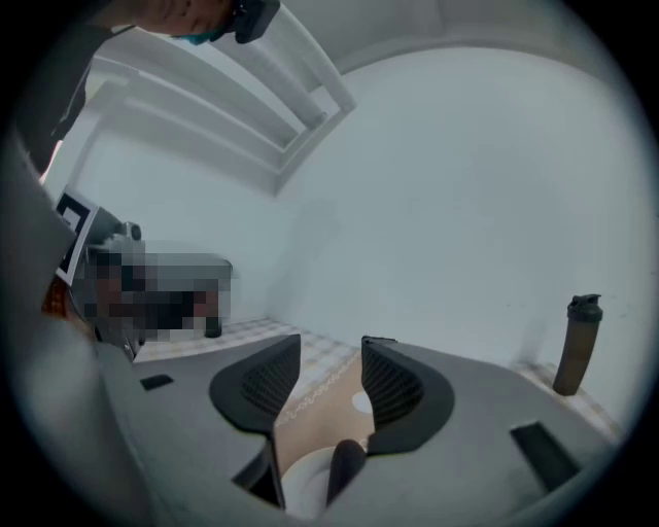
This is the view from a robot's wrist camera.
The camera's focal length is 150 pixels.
Figure out whether the point at (257, 130) or the point at (384, 276) is nearer the camera.
The point at (384, 276) is the nearer one.
What's the 3D distance the point at (376, 288) to the point at (427, 135)?
Just about 65.0 centimetres.
How long would a straight line from the point at (343, 221) to the point at (271, 274) be?
It's about 49.5 centimetres.
Which is the far one, the point at (376, 288) or the point at (271, 274)?
The more distant is the point at (271, 274).
Quick one: depth of the point at (343, 221)?
That's 62.9 centimetres.
Estimate how far from the lens the point at (401, 278) is.
Approximately 49.6 centimetres.
